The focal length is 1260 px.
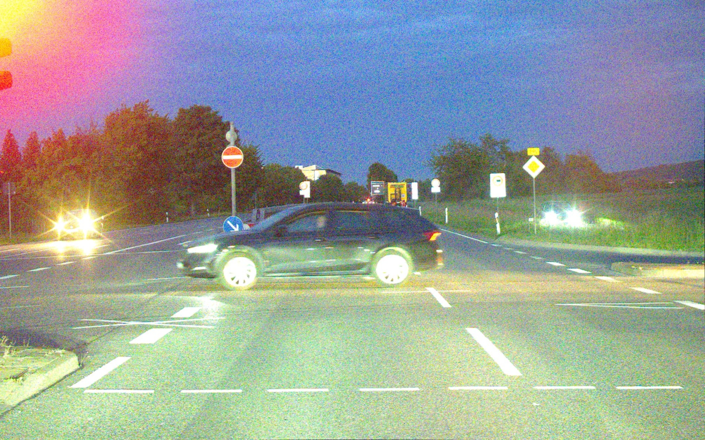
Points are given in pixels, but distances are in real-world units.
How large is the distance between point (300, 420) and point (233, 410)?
66cm

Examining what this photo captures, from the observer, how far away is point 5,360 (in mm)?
10814

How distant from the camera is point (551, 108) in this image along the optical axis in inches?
1800

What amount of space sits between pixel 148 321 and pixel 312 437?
26.6 feet

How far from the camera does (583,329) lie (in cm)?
1502

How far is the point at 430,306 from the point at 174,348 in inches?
232

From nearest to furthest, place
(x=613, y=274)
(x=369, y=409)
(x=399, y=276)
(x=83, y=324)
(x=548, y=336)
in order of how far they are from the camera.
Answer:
(x=369, y=409) < (x=548, y=336) < (x=83, y=324) < (x=399, y=276) < (x=613, y=274)

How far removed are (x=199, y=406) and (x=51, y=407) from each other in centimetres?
109

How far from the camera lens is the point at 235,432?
832cm

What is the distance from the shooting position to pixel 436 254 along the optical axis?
22.0 metres

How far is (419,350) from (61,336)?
4.13 metres

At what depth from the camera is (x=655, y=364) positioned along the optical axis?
38.9ft

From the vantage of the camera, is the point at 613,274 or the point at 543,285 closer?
the point at 543,285

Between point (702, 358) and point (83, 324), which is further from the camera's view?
point (83, 324)

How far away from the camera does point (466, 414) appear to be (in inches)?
351

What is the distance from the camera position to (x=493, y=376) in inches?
427

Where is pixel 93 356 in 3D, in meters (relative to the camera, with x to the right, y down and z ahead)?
(-2.50, 1.37, 12.27)

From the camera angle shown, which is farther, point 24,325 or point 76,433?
point 24,325

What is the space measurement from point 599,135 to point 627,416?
37.4 m

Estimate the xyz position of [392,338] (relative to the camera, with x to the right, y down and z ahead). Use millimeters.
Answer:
(468, 1345, 13820)

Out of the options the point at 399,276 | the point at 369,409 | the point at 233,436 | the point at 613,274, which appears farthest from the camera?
the point at 613,274

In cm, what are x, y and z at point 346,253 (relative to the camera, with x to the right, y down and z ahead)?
(-6, 65, 2158)

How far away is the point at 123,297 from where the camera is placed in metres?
19.9
